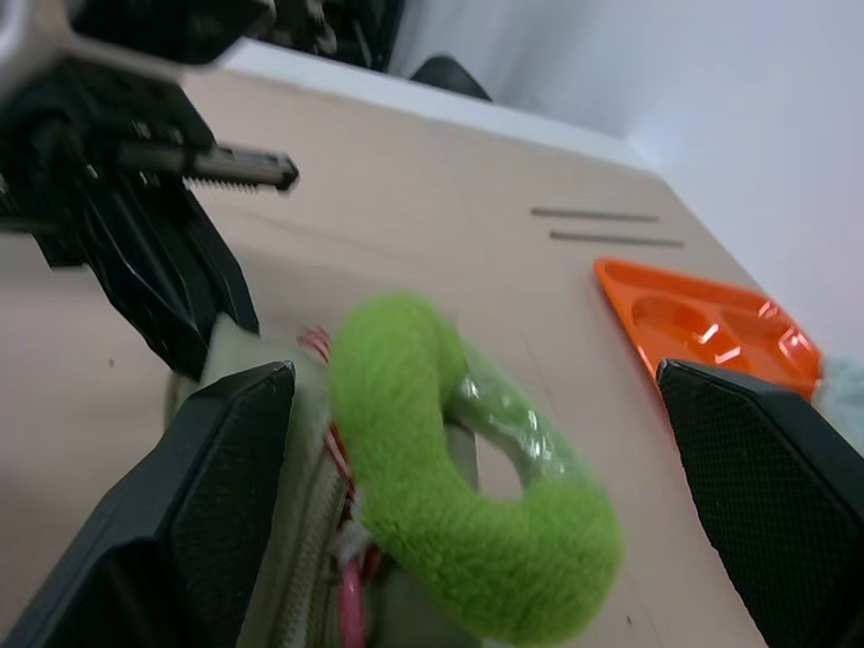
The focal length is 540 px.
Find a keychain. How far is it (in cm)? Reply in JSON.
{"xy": [461, 498], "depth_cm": 8.7}
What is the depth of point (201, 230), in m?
0.151
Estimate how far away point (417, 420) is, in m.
0.092
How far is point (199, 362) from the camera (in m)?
0.127
